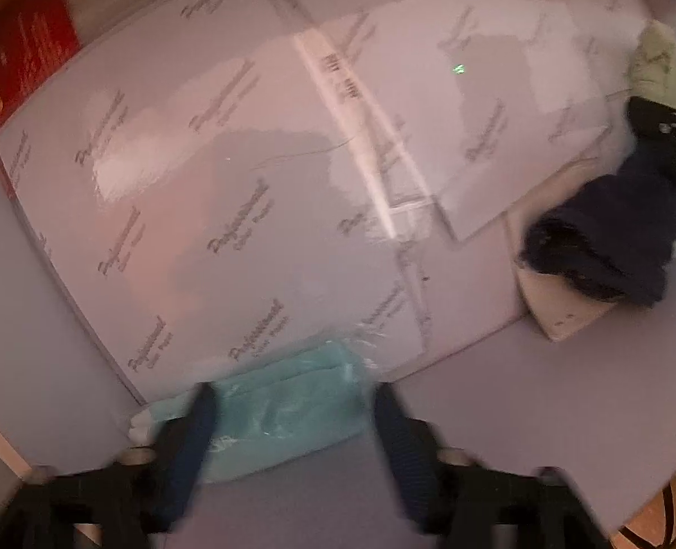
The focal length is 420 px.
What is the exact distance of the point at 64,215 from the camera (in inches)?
6.19

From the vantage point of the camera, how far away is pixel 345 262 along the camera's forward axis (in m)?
0.18

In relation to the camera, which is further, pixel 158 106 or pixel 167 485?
pixel 158 106

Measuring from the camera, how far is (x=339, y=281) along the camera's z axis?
18.5 cm

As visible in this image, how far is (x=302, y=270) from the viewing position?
0.595 ft

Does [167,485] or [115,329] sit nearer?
[167,485]

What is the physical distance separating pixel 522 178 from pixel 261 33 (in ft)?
0.46

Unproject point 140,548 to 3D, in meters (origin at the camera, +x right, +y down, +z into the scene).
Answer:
(-0.030, 0.043, 0.046)

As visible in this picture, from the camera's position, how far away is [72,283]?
16.9cm

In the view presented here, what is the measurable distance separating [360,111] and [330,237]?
0.191 feet

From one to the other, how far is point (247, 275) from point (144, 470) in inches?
4.75

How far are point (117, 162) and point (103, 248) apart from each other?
4.2 cm

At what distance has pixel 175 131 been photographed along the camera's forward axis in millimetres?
154

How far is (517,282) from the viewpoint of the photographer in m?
0.20

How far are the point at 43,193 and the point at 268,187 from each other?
4.46 inches

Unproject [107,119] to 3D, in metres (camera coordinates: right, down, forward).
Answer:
(-0.101, -0.072, 0.147)

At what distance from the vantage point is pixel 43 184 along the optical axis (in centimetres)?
15.1

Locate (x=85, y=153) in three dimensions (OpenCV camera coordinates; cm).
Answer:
(-11.4, -5.9, 15.0)

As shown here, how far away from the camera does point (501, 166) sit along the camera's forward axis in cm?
17.9

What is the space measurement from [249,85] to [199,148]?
0.04 meters
